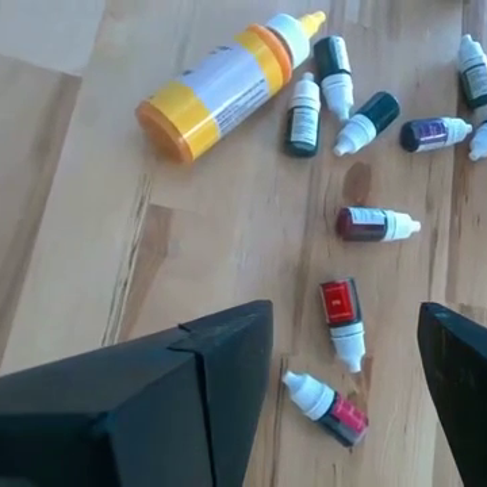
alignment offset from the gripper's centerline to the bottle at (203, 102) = left by 59 millimetres, then up by 46 millimetres
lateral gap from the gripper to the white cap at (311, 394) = left by 9 millimetres
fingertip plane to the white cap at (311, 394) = 80 millimetres
